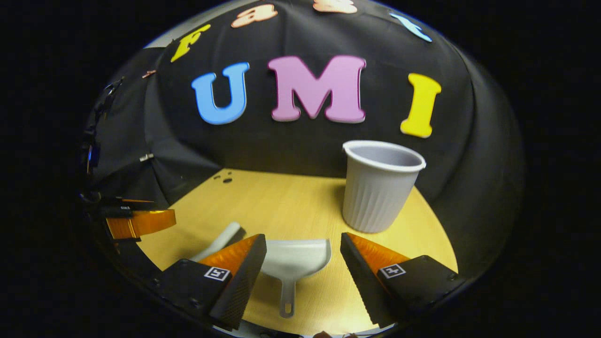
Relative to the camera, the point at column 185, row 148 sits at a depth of 59.8 centimeters.
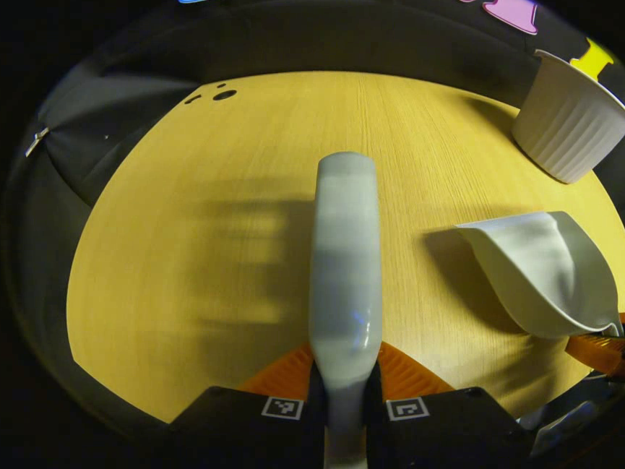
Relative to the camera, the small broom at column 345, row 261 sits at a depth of 10.9 centimeters.
